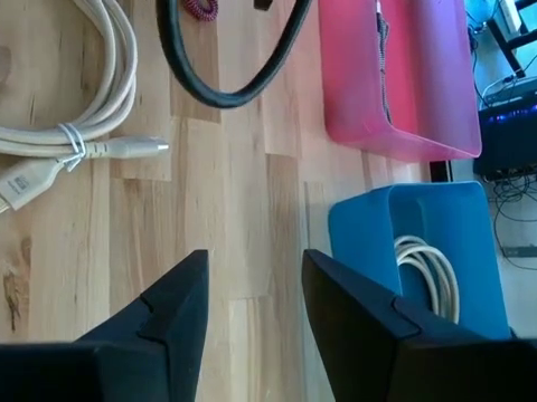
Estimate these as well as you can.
how far should the hand go to the side and up or down to be in front of the white coil at x=28, y=112
Measure in mm. Tell me briefly.

About 128 mm left and 30 mm up.

After going 290 mm forward, am I still short of the white coil at x=28, y=112?

no

